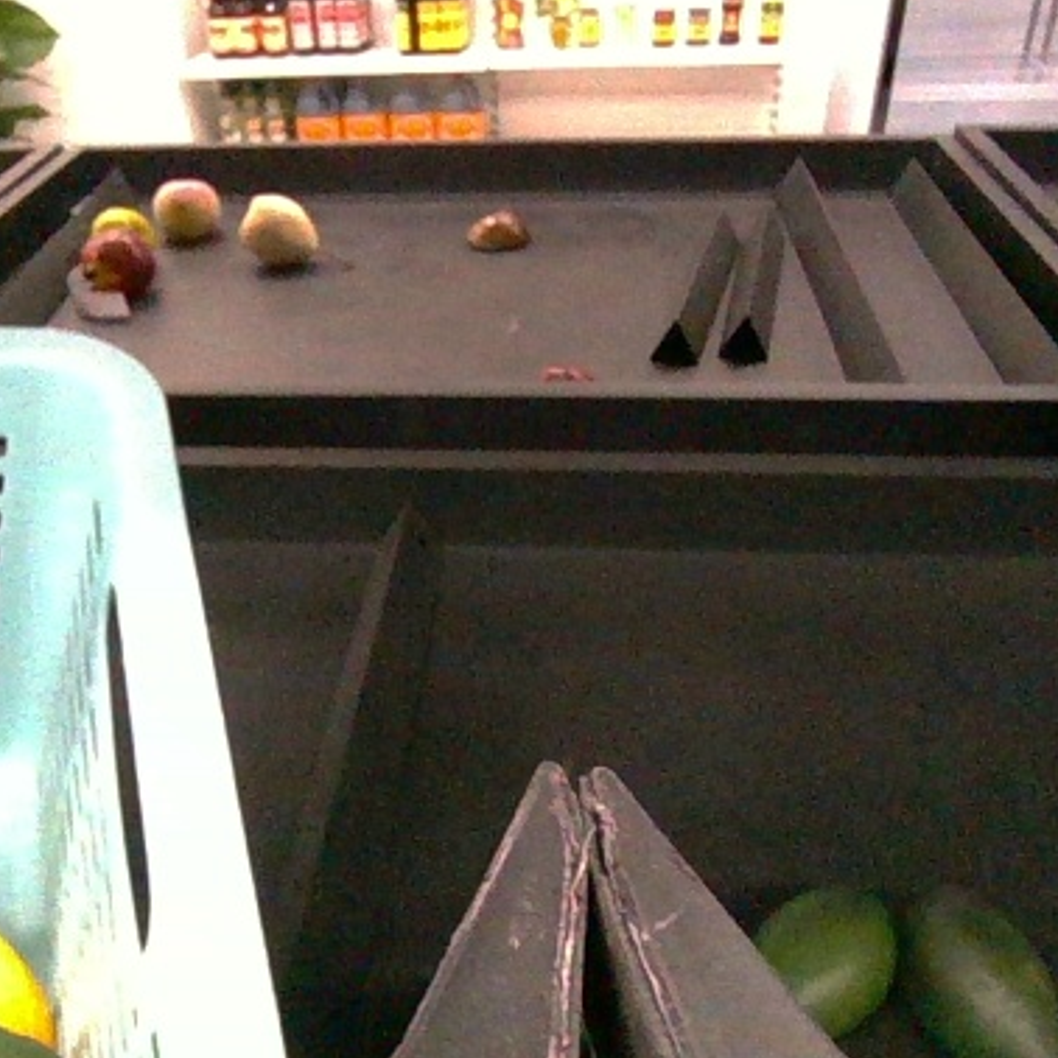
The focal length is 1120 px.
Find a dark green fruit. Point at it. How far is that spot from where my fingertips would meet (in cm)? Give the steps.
Where the fingertips would meet: pixel (570, 807), depth: about 10.0 cm
Dark green fruit: pixel (981, 992), depth: about 48.1 cm
Forward = object depth - fingertip depth = 48.1 - 10.0 = 38.1 cm
Right of the fingertips: about 20.9 cm
Down from the fingertips: about 16.7 cm
Straight-line distance = sqrt(forward^2 + right^2 + down^2) = sqrt(38.1^2 + 20.9^2 + 16.7^2) = 46.6 cm
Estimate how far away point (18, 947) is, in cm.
40.0
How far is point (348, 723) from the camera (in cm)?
60.7
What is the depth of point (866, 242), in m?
1.269
